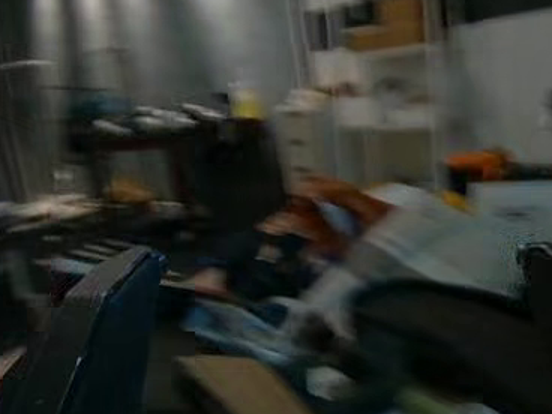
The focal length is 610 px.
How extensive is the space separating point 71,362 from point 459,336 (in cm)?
31.1

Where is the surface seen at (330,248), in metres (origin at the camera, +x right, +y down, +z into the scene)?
(0.054, 0.040, 0.594)

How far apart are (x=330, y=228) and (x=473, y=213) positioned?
5.47 inches

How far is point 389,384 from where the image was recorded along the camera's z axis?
0.325m

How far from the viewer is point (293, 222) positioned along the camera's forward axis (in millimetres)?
637

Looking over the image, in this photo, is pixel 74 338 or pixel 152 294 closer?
pixel 74 338

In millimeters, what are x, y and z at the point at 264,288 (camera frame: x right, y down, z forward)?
(-10, 74, 563)

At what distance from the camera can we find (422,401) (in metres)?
0.308

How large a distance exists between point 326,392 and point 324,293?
185 millimetres

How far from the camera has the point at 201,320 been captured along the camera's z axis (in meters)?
0.385

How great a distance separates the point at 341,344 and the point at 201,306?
10.6 cm

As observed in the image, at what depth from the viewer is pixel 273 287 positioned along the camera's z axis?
0.566m

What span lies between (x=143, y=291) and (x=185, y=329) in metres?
0.307

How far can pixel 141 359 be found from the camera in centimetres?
9.5

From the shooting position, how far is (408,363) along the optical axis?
340 mm

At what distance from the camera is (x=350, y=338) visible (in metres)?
0.392

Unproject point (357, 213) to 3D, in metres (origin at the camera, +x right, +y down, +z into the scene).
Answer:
(0.082, 0.006, 0.605)

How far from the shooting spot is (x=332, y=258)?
0.586 metres

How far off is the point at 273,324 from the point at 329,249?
0.413ft
